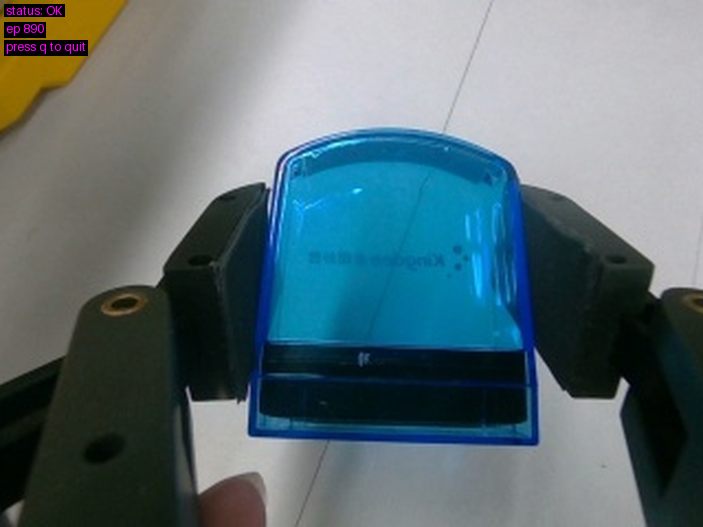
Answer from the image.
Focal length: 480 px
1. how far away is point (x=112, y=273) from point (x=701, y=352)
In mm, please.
159
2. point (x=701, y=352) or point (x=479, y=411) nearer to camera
point (x=701, y=352)
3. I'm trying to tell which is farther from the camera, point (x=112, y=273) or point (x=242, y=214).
point (x=112, y=273)
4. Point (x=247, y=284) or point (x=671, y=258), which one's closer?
point (x=247, y=284)
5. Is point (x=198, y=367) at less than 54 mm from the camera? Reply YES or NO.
NO.
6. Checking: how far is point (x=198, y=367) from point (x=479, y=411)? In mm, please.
51
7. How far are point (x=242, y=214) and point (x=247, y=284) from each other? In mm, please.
14
